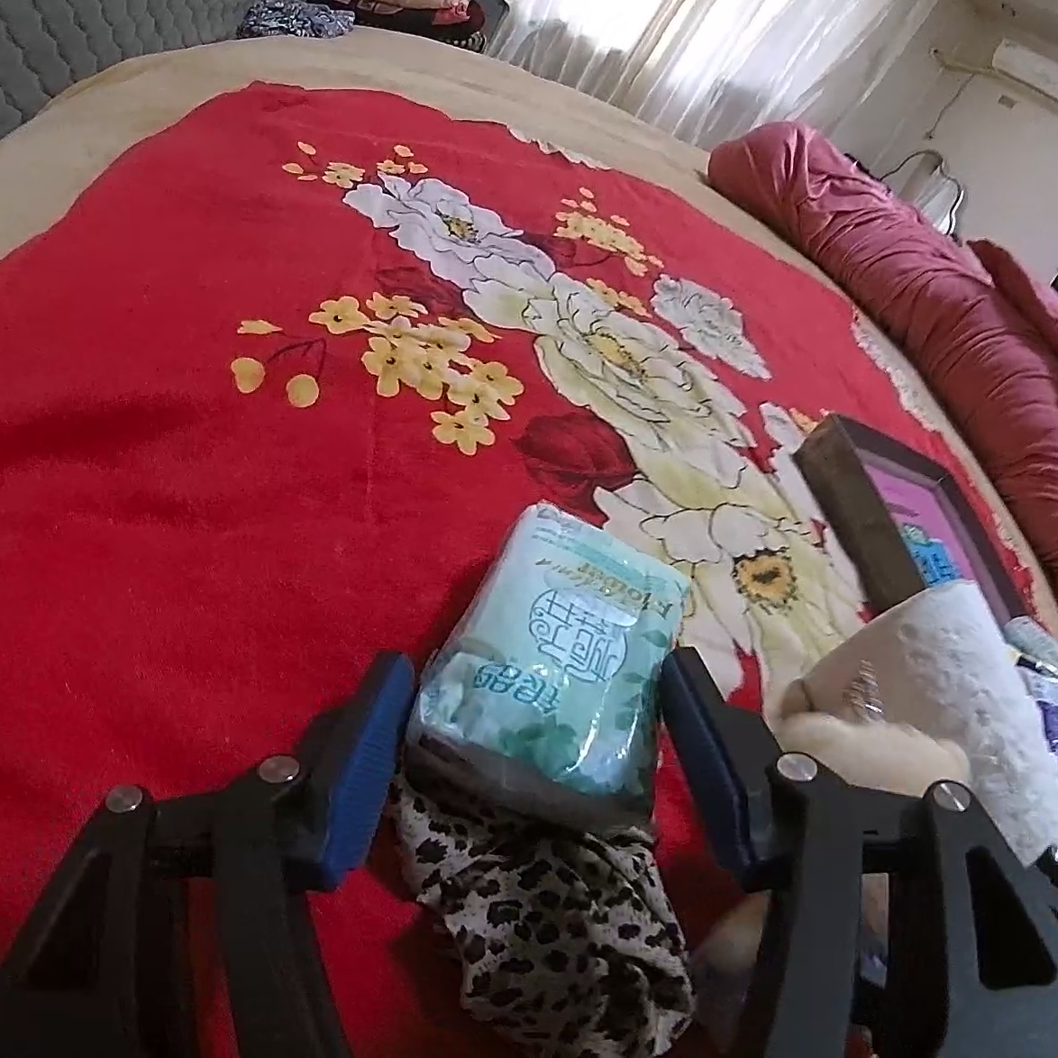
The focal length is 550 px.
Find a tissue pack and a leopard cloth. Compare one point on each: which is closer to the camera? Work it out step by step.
Tissue pack: pixel (560, 661), depth ≈ 11.8 cm
Leopard cloth: pixel (547, 905), depth ≈ 9.6 cm
Depths: 9.6 < 11.8
Closer: leopard cloth
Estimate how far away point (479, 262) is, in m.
0.310
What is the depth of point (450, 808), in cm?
10.6
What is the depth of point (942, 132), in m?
2.027
